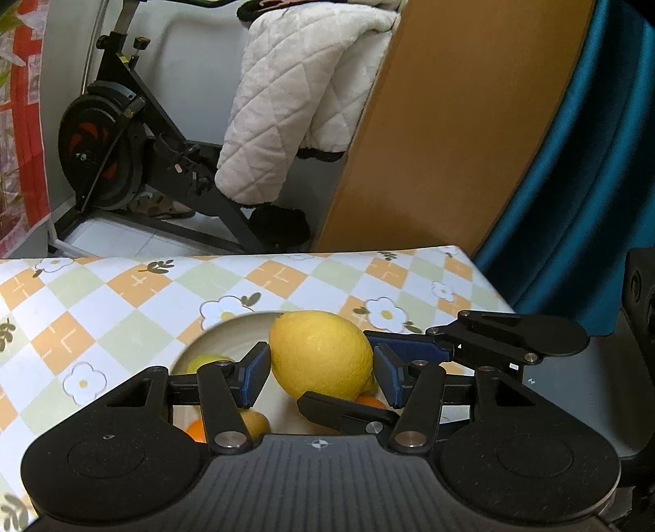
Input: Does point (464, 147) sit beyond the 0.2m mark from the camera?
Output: Yes.
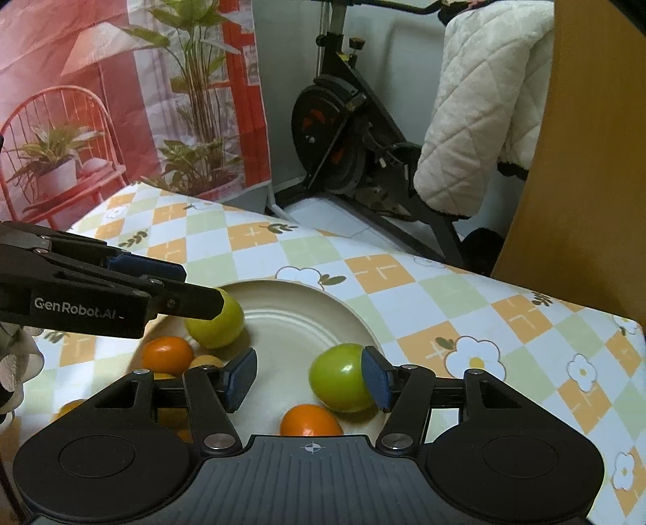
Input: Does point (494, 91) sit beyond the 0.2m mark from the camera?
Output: Yes.
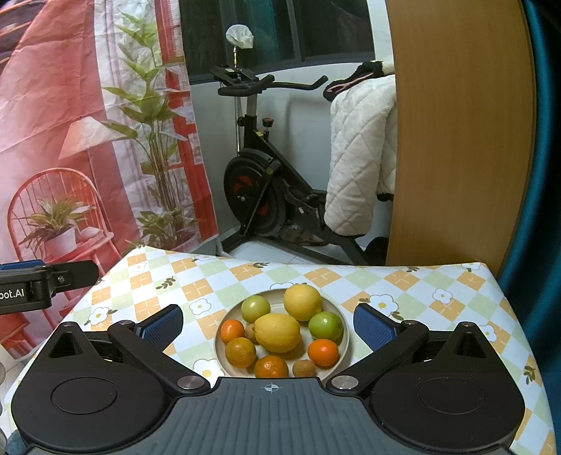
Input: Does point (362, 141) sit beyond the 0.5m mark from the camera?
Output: Yes.
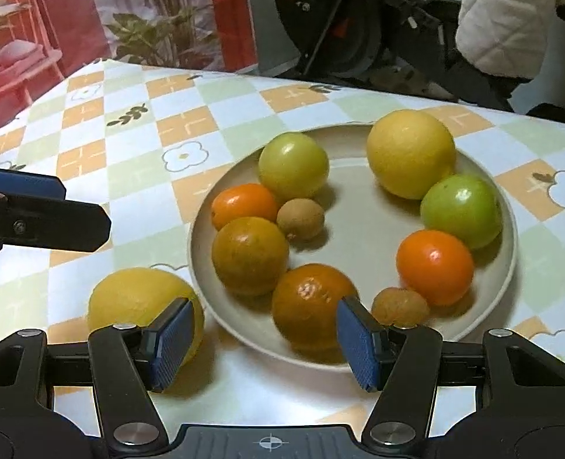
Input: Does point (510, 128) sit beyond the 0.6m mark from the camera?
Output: No.
